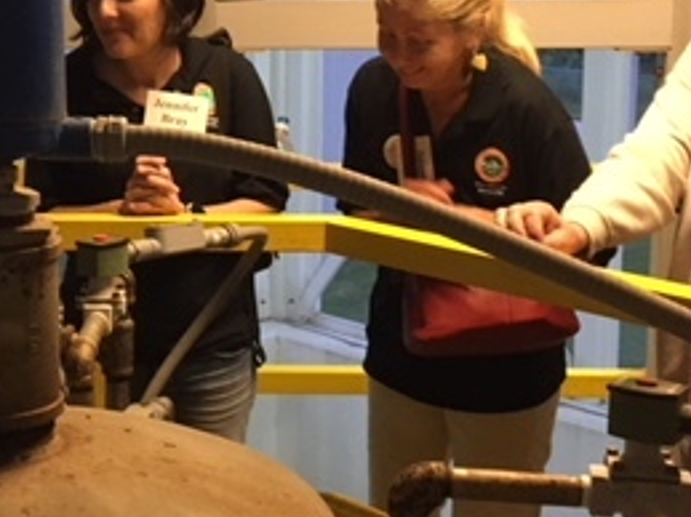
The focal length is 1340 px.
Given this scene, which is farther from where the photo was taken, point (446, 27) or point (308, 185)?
point (446, 27)

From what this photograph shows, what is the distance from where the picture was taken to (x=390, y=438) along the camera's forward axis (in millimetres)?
2018

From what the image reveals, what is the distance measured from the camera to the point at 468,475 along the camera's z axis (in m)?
0.96

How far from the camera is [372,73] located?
79.6 inches

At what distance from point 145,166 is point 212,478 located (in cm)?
91

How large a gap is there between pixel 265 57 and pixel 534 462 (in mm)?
3699

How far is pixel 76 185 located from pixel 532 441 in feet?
2.48

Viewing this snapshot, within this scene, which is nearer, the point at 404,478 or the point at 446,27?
the point at 404,478

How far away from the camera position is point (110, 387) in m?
1.52

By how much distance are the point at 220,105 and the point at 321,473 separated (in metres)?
3.88

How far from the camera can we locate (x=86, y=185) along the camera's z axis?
190 cm

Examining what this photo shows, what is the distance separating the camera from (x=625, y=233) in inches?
64.1

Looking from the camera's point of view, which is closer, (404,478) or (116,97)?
(404,478)

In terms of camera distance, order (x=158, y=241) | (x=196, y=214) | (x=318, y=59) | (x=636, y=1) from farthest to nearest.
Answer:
(x=318, y=59)
(x=636, y=1)
(x=196, y=214)
(x=158, y=241)

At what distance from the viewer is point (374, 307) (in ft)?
6.73

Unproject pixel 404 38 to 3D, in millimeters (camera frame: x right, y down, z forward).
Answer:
(82, -311, 1880)

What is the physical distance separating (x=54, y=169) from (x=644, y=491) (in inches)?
47.1

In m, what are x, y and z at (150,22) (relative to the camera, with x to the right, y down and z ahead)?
(-0.28, -0.34, 1.90)

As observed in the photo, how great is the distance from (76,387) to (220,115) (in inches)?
33.7

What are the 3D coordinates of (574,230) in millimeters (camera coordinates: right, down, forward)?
(268, -34, 1588)

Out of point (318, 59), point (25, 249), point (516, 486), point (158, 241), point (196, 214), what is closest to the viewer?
point (25, 249)

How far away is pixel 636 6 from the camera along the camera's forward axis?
2430mm

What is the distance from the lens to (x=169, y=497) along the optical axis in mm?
846
